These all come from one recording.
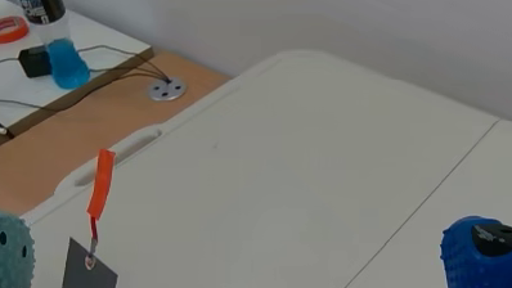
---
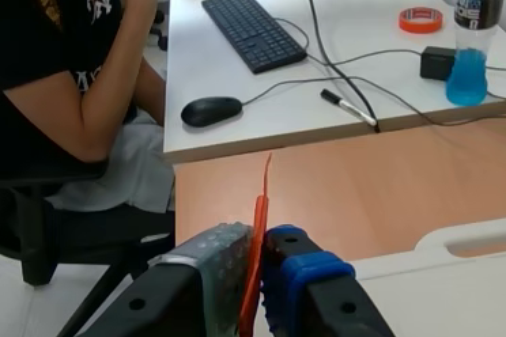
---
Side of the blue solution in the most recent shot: right.
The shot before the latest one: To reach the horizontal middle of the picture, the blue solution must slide right.
